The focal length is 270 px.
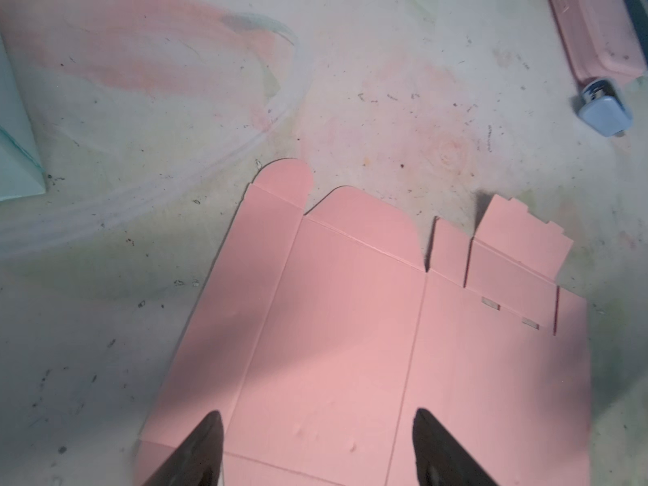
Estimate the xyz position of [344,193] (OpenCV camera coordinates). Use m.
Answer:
(0.014, -0.033, 0.207)

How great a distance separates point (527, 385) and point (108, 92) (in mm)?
360

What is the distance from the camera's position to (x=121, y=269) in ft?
0.48

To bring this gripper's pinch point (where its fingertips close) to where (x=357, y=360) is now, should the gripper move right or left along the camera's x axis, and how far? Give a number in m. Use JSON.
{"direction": "right", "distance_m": 0.026}

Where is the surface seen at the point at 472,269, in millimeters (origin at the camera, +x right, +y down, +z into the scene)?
(124, 22, 231)

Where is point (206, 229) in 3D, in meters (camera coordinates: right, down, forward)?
(-0.073, -0.007, 0.168)

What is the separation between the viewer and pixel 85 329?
0.14 m

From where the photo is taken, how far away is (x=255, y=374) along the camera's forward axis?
0.16 m

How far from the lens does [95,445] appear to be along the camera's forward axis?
0.12m

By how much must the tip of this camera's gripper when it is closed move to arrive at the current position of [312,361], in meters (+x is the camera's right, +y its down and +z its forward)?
(-0.004, 0.013, 0.079)

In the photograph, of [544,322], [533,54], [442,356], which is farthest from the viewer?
[533,54]

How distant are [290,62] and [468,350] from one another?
250 millimetres

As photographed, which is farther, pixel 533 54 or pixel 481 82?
pixel 533 54

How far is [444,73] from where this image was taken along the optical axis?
279mm

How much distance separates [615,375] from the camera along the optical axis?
0.26 m

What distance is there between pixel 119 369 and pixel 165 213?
83 millimetres

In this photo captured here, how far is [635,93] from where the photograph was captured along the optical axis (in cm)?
40.3

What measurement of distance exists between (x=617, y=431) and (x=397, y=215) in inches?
10.89

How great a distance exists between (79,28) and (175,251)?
0.14 metres

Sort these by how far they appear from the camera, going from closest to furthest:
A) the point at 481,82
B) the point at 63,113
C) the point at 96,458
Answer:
the point at 96,458
the point at 63,113
the point at 481,82

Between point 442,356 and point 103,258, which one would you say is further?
point 442,356

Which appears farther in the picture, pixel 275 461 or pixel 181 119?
pixel 181 119

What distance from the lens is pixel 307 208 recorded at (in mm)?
194

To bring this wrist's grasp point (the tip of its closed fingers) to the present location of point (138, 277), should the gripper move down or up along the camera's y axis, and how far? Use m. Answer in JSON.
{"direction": "up", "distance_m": 0.040}

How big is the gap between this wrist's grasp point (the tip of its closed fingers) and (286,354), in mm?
78

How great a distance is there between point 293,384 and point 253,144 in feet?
0.49

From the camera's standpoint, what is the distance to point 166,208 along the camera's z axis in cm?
16.3
